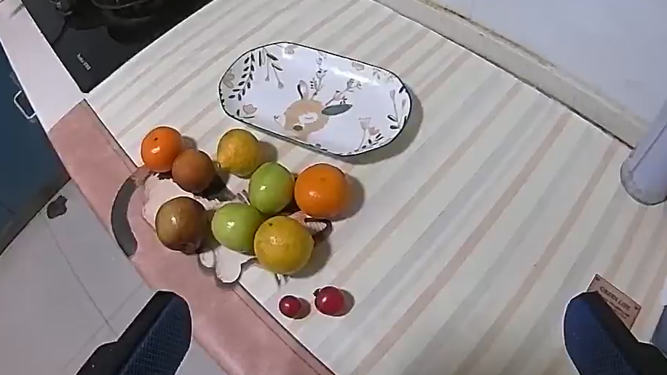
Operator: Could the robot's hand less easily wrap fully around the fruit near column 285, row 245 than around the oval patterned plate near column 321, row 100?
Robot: no
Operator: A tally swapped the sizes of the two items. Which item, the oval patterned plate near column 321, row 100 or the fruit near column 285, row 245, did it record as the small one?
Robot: the oval patterned plate
